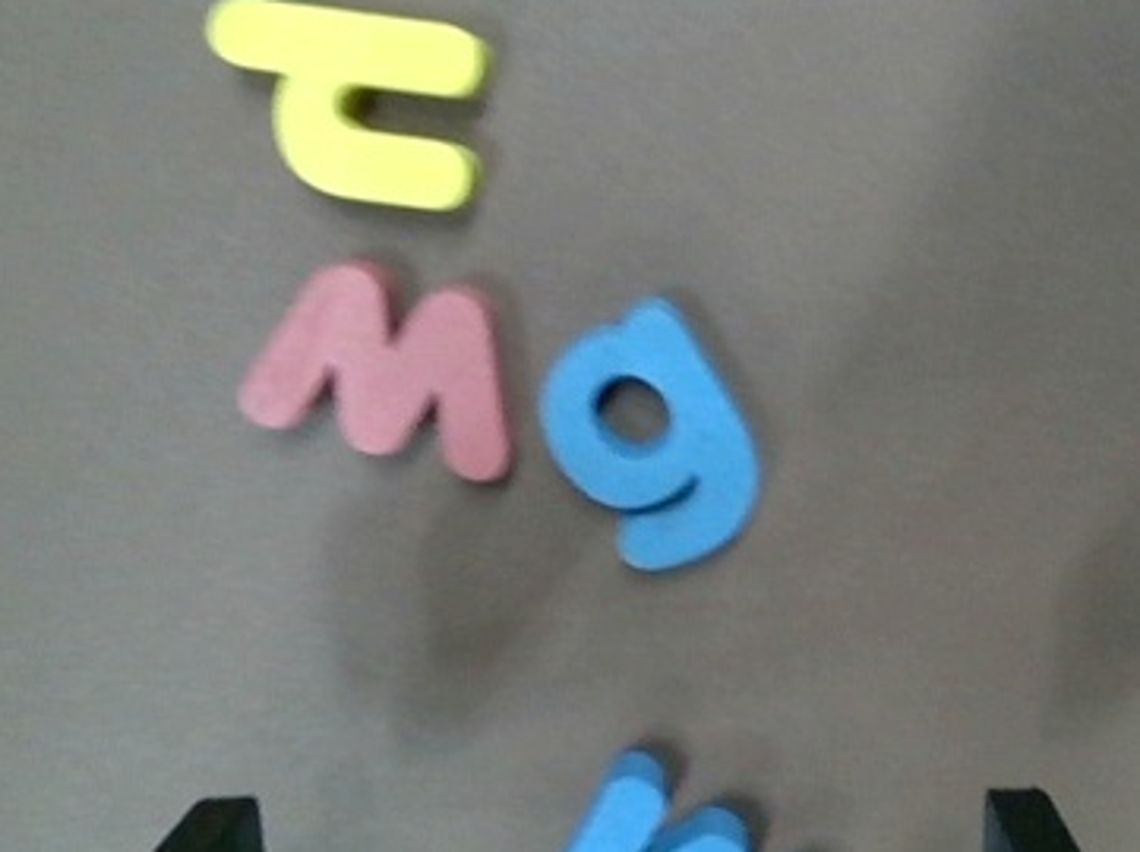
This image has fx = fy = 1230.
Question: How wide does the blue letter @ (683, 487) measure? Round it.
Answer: Approx. 0.02 m

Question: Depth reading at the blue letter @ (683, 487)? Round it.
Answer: Approx. 0.17 m

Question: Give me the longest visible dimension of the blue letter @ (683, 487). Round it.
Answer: Approx. 0.03 m

